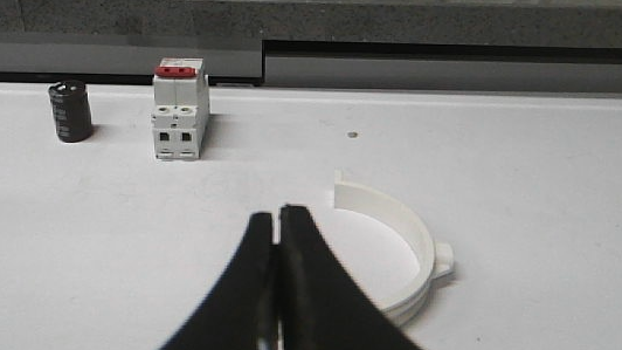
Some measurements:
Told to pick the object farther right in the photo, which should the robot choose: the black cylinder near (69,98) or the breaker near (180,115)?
the breaker
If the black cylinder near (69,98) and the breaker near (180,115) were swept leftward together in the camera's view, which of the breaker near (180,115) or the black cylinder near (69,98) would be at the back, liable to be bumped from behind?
the breaker
